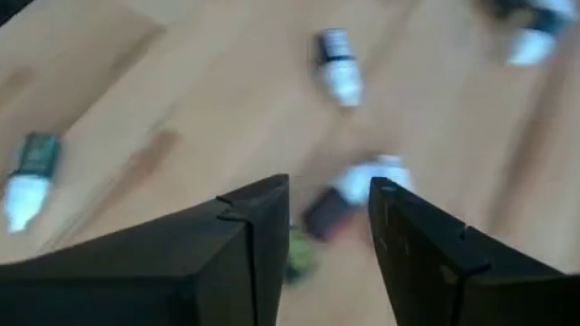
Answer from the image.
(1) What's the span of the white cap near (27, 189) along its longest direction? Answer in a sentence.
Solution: I'd put the white cap near (27, 189) at 25 mm.
